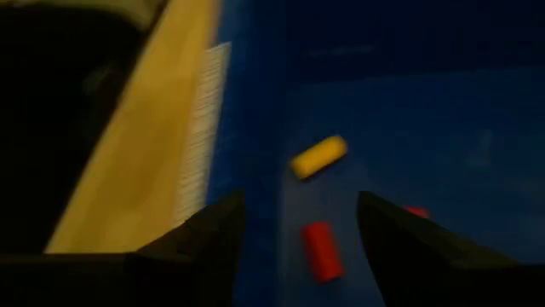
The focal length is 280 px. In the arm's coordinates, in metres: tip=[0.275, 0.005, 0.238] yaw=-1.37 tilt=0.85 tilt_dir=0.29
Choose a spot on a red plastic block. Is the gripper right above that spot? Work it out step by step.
Red plastic block: pixel (322, 254)
Spot straight below the gripper: (304, 264)
Offset right in the picture ≈ 0.019 m
Offset up in the picture ≈ 0.007 m
Picture right, in the arm's axes = (cos(yaw), sin(yaw)) = (cos(-1.37), sin(-1.37)) = (0.199, -0.980)
Picture up, in the arm's axes = (-sin(yaw), cos(yaw)) = (0.980, 0.199)
Move = offset right × picture right + offset up × picture up = 0.019 × (0.199, -0.980) + 0.007 × (0.980, 0.199) = (0.011, -0.017) m
Target = tip + move = (0.275, 0.005) + (0.011, -0.017) = (0.286, -0.012) m
Distance to move = √(0.011² + (-0.017)²) = 0.02025 m
Lined up (within 0.02 m)? 0.02025 ≥ 0.02, so no
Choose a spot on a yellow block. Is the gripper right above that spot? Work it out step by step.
Yellow block: pixel (328, 150)
Spot straight below the gripper: (304, 264)
Offset right in the picture ≈ 0.035 m
Offset up in the picture ≈ 0.129 m
Picture right, in the arm's axes = (cos(yaw), sin(yaw)) = (cos(-1.37), sin(-1.37)) = (0.199, -0.980)
Picture up, in the arm's axes = (-sin(yaw), cos(yaw)) = (0.980, 0.199)
Move = offset right × picture right + offset up × picture up = 0.035 × (0.199, -0.980) + 0.129 × (0.980, 0.199) = (0.133, -0.009) m
Target = tip + move = (0.275, 0.005) + (0.133, -0.009) = (0.408, -0.004) m
Distance to move = √(0.133² + (-0.009)²) = 0.133 m
Lined up (within 0.02 m)? 0.133 ≥ 0.02, so no
